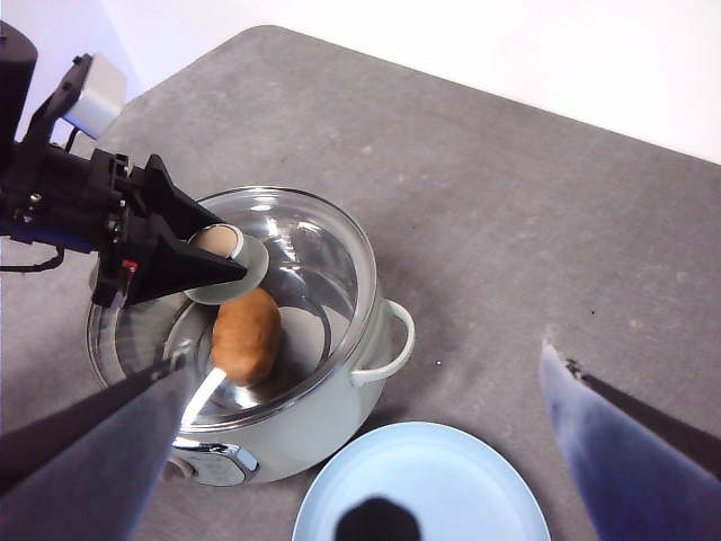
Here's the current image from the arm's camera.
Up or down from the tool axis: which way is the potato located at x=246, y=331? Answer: down
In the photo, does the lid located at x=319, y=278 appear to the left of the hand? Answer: yes
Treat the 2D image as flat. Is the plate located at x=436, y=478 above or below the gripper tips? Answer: below
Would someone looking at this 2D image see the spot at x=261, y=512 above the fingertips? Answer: no
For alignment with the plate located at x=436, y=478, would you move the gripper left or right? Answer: right
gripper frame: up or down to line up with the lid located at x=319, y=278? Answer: down
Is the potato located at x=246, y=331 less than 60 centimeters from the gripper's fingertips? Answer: yes
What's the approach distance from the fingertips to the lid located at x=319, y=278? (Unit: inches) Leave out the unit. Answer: 14.4
